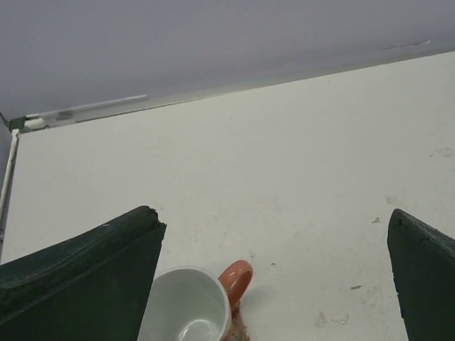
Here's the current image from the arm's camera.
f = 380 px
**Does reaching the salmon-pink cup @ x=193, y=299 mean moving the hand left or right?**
left

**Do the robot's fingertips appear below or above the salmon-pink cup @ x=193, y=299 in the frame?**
above

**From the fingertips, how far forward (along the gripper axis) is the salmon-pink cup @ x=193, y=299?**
roughly 5.4 centimetres

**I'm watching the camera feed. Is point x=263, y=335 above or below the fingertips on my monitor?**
below

